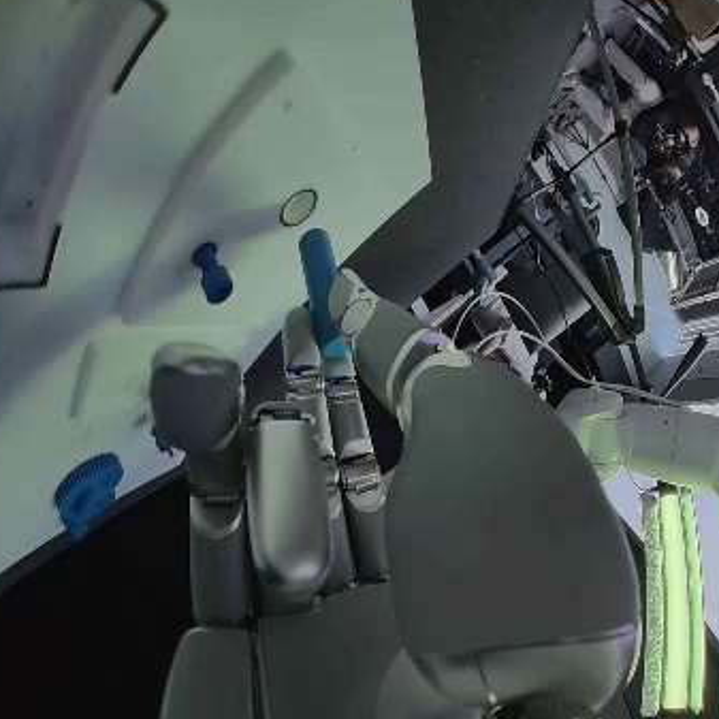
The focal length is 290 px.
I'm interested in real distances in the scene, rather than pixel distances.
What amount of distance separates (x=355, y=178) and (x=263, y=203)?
2.48 inches

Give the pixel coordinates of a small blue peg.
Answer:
(316,284)

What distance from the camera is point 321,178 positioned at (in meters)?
0.146

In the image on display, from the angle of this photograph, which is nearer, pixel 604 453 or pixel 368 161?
pixel 368 161

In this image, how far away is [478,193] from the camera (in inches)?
12.71

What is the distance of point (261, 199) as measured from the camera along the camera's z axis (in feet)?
0.415

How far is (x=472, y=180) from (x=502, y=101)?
0.103m

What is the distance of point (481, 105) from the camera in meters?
0.173

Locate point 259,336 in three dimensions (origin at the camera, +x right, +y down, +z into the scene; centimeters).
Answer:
(-8.8, -1.8, 24.8)

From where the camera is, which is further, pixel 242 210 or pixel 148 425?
pixel 148 425

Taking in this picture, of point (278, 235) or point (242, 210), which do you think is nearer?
point (242, 210)

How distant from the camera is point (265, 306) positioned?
8.40 inches

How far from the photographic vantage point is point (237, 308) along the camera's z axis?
186 mm

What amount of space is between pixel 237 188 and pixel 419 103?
0.348 ft

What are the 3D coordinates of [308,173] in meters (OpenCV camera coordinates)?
(-0.027, -0.075, 0.136)

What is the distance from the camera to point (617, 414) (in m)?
0.321

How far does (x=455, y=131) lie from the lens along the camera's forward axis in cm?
18.7

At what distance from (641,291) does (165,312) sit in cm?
78.0
